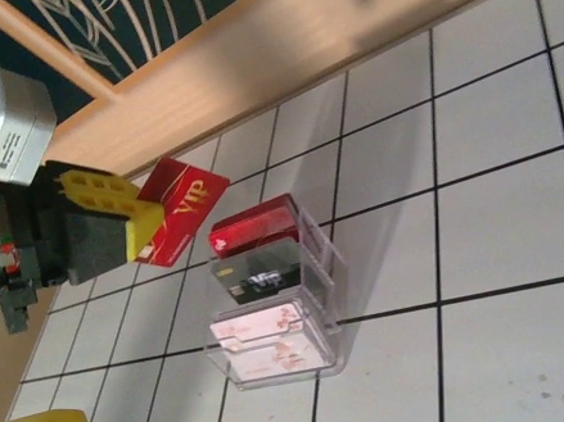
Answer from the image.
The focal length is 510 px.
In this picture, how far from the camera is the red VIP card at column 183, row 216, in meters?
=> 0.350
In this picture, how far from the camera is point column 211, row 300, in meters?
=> 0.510
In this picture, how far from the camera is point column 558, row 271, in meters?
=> 0.295
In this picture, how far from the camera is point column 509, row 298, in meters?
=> 0.306
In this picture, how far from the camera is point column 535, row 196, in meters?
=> 0.332
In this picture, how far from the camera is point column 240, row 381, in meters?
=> 0.420
